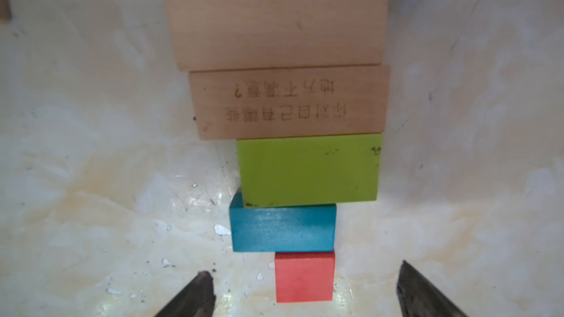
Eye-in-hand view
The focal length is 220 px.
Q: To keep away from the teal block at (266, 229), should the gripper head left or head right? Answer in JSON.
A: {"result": "right"}
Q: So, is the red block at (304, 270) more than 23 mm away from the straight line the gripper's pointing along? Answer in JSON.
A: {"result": false}
